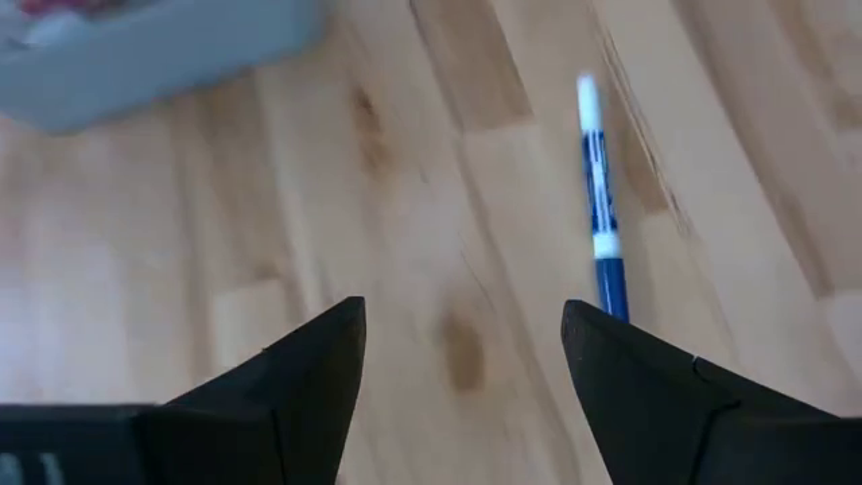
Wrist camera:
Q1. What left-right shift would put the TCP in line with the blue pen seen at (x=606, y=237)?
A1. right 68 mm

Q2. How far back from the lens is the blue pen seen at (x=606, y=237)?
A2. 198 mm

